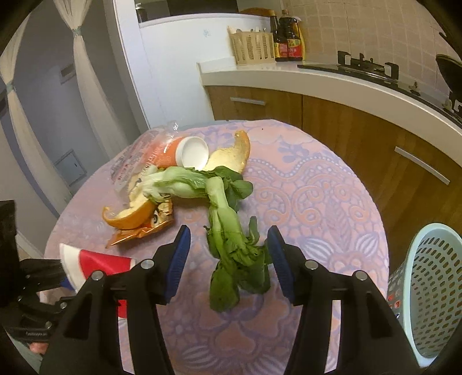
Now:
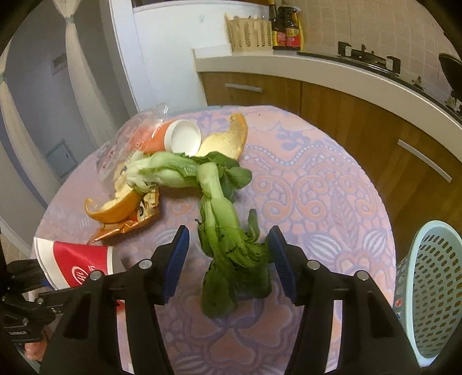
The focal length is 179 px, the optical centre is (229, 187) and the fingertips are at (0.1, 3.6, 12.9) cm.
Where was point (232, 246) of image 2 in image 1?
[234, 247]
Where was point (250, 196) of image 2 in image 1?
[252, 206]
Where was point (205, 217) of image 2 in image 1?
[212, 223]
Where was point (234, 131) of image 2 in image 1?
[238, 146]
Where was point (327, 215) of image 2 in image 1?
[322, 221]
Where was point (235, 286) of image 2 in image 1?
[238, 283]
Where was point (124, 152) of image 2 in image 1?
[138, 165]
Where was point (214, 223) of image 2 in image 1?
[220, 228]
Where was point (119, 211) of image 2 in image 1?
[135, 219]
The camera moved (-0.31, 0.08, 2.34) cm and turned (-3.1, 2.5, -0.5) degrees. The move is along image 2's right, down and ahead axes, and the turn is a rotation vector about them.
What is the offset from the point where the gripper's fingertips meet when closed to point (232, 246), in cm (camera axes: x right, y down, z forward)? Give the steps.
Same point in image 1: (234, 247)
Lens distortion: too large to triangulate
Depth by eye: about 11.8 cm
Right of the camera = (x - centre x) * depth / focal length = (232 - 229) * 11.8 / 179 = 0.2 cm
Down from the camera = (y - centre y) * depth / focal length = (246 - 187) * 11.8 / 179 = 3.9 cm
Offset = (right, down, depth) - fingertips = (0.2, 3.9, 11.8) - (0.1, 3.6, 12.9) = (0.1, 0.3, -1.1) cm
Between the fingers? yes
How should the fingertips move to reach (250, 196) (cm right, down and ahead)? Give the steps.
Same point in image 1: (252, 206)
Lens distortion: small
Without the rotation = (252, 206) rotated by (3.1, -2.5, 0.5) degrees = (244, 196)
Disparity in x = 244 - 250 = -6 px, too small to triangulate
Depth by eye: about 18.2 cm
Right of the camera = (x - centre x) * depth / focal length = (250 - 229) * 18.2 / 179 = 2.1 cm
Down from the camera = (y - centre y) * depth / focal length = (196 - 187) * 18.2 / 179 = 0.9 cm
Offset = (right, down, depth) - fingertips = (2.1, 0.9, 18.2) - (0.1, 3.6, 12.9) = (2.0, -2.7, 5.3) cm
Between the fingers? no
